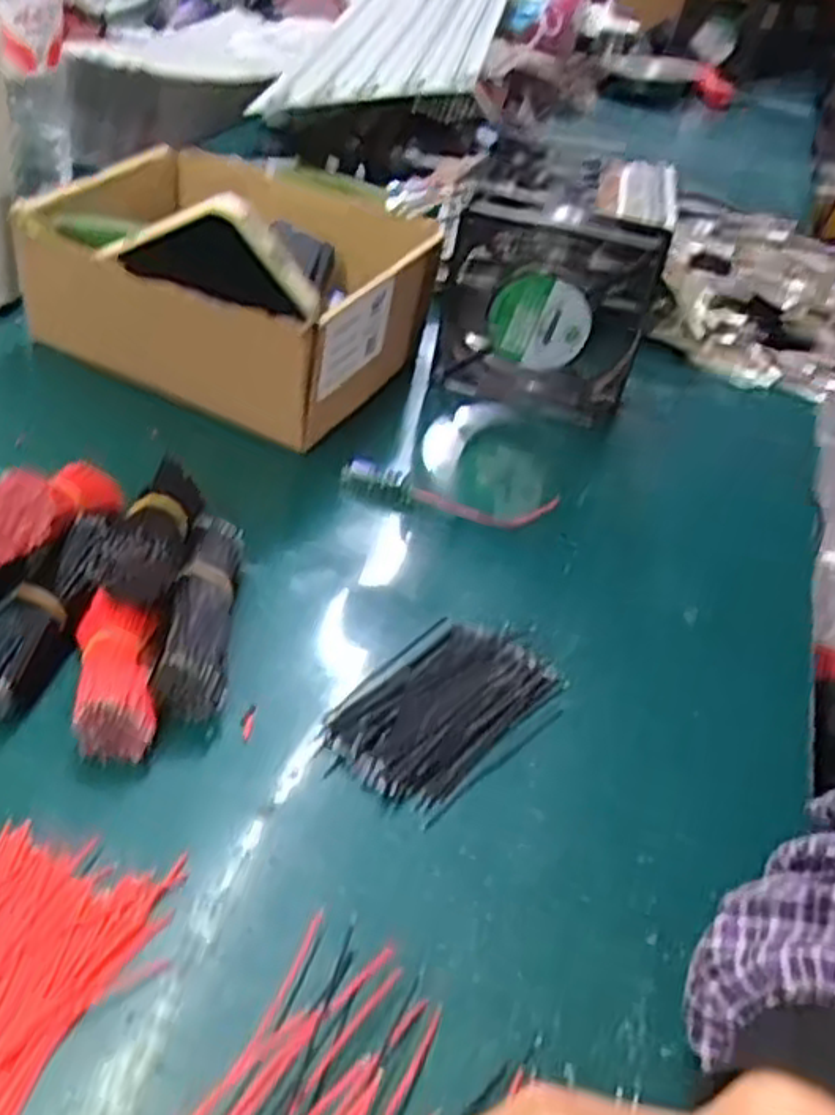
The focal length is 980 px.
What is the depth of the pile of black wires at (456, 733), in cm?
41.9
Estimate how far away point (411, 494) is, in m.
0.528
